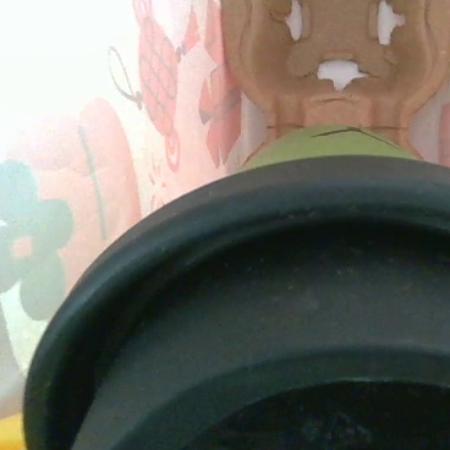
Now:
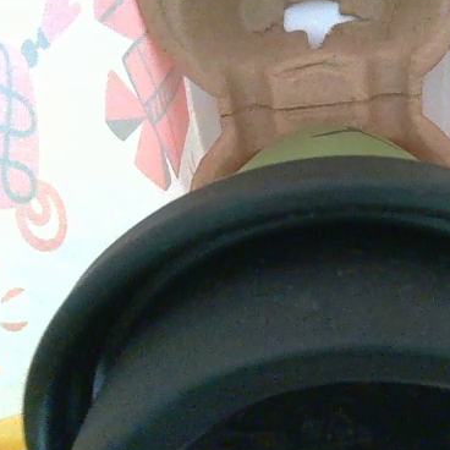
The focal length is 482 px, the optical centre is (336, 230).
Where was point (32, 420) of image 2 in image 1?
on the gripper
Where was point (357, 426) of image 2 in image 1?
moved
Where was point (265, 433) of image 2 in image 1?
on the gripper
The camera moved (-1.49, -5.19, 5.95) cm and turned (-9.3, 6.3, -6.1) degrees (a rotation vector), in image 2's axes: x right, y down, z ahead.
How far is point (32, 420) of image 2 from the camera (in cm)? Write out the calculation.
Match in image 1: it moves with the camera, so can't triangulate
Depth ≈ 6.2 cm
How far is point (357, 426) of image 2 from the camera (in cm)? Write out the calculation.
Match in image 1: it moved, so can't triangulate
Depth ≈ 6.3 cm
